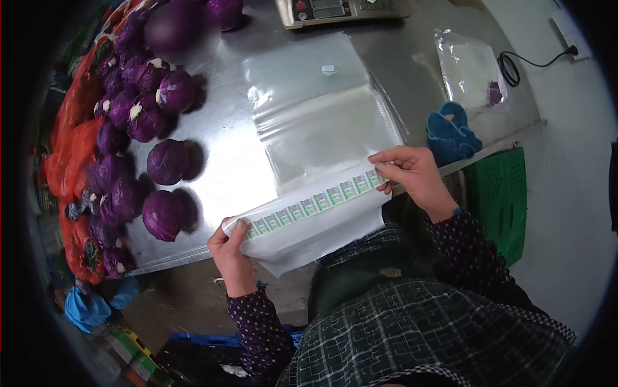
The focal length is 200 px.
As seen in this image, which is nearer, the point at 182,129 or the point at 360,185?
the point at 360,185

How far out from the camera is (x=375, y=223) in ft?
1.427

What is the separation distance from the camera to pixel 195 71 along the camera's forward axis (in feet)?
1.290

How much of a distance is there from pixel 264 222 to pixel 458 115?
0.495 metres

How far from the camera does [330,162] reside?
37.8 centimetres

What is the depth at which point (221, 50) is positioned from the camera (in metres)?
0.386

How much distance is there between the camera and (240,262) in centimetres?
27.6

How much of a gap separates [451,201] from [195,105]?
587 millimetres

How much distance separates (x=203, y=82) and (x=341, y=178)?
1.470 feet

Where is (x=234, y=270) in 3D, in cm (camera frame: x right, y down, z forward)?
(-14.1, 12.8, 26.4)

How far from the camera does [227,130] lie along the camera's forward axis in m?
0.412

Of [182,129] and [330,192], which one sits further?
[182,129]

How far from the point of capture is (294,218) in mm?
285

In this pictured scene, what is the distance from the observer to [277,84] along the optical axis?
0.371 meters

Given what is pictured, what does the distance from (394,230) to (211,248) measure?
501 mm

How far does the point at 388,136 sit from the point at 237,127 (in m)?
0.330

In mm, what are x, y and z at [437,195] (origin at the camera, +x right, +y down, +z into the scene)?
(152, 11, 239)

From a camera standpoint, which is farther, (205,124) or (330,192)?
(205,124)

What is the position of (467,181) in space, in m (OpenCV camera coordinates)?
(0.587, -0.027, 0.667)

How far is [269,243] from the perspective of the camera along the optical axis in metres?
0.302

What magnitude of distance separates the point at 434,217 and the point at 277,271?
0.338m
